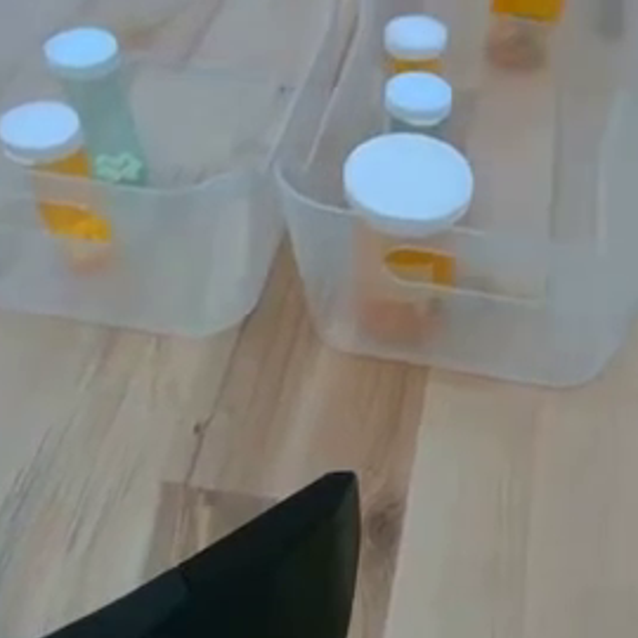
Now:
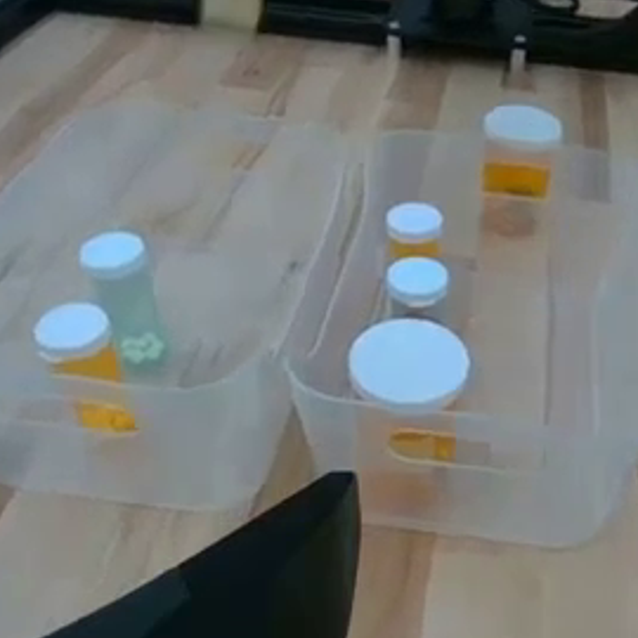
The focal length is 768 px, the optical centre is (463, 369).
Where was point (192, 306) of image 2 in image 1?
[172, 126]
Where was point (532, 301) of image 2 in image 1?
[538, 139]
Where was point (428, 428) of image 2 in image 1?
[428, 246]
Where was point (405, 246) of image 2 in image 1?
[405, 63]
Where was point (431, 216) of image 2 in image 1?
[434, 30]
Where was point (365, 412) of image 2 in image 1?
[361, 225]
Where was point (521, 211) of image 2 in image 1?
[530, 36]
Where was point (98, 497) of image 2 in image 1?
[75, 317]
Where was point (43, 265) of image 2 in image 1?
[8, 76]
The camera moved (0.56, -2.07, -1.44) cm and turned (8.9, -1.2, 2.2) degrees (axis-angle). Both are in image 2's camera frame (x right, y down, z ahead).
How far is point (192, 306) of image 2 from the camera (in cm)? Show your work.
Match in image 1: (172, 126)
Lens distortion: small
With the camera's turn undone = (172, 126) rotated by (-8.9, 1.2, -2.2) degrees = (193, 264)
Parallax in y = 264 − 306 = -42 px
Pixels from centre = 264 − 369 = -105 px
Depth = (focal length × move down − pixels from centre × move ahead) / parallax = (768 × (-2.07) − (-105) × (-1.44)) / (-42) = (-1589.76 − 151.2) / (-42) = -1740.96 / (-42) = 41.5 cm
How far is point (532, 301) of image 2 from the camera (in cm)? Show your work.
Match in image 1: (538, 139)
Lens distortion: small
With the camera's turn undone = (538, 139) rotated by (-8.9, 1.2, -2.2) degrees = (545, 261)
Parallax in y = 261 − 301 = -40 px
Pixels from centre = 261 − 369 = -108 px
Depth = (focal length × move down − pixels from centre × move ahead) / parallax = (768 × (-2.07) − (-108) × (-1.44)) / (-40) = (-1589.76 − 155.52) / (-40) = -1745.28 / (-40) = 43.6 cm
